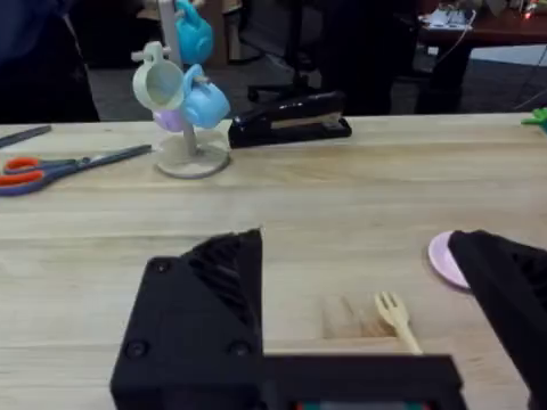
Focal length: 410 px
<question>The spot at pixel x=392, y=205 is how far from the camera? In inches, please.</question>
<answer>19.9 inches</answer>
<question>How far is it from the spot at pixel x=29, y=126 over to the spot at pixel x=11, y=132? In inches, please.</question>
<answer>1.0 inches</answer>
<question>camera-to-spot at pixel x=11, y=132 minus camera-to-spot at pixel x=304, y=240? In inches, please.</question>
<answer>7.3 inches</answer>
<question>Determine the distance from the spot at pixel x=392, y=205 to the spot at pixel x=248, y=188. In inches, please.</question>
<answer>7.0 inches</answer>
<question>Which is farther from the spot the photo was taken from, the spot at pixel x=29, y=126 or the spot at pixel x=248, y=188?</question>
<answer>The spot at pixel x=29, y=126</answer>
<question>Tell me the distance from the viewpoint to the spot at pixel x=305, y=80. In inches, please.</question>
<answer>98.0 inches</answer>
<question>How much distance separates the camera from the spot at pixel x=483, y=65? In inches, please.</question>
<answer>117.0 inches</answer>
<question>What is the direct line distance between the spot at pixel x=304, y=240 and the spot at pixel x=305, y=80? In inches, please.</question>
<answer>85.9 inches</answer>
